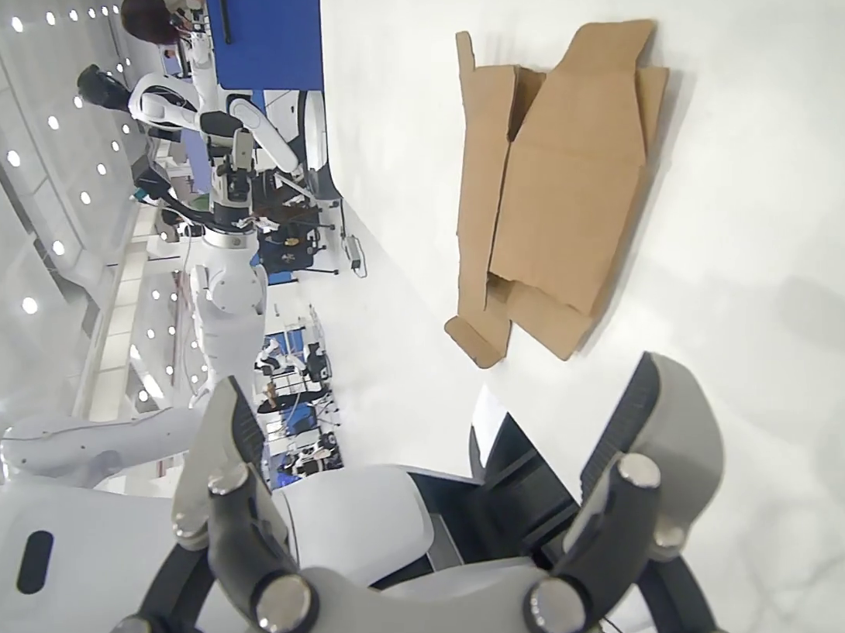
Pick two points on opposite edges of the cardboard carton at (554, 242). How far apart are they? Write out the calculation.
Real size: about 16.3 cm
Edge pixels: (550, 350), (561, 59)
Size in the image = sqrt((561 - 550)^2 + (350 - 59)^2) = 291 px
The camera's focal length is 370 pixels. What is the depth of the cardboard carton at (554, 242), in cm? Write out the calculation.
Distance from the camera = focal length * real size / size in the image = 370 * 16.3 / 291 = 20.7 cm
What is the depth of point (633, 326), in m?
0.204
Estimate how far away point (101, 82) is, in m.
1.681
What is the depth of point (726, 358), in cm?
16.5
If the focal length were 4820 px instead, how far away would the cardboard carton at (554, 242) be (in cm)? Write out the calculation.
Distance from the camera = focal length * real size / size in the image = 4820 * 16.3 / 291 = 270.0 cm
